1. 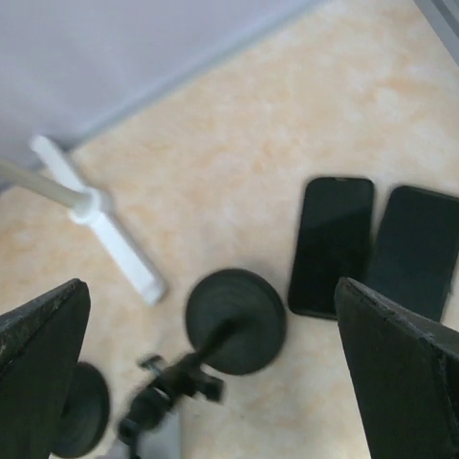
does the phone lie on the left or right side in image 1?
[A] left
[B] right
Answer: B
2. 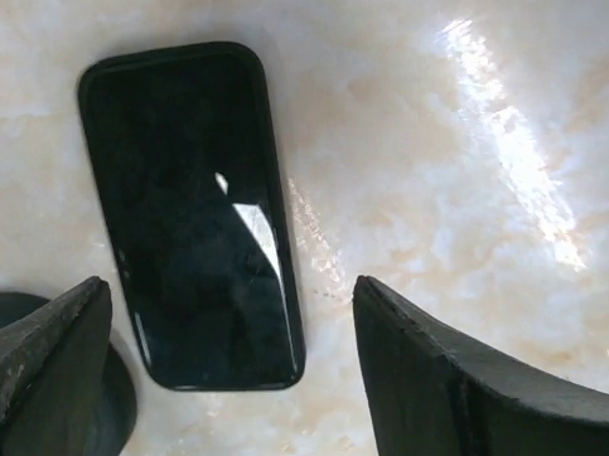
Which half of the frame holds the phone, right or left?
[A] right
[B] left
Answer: B
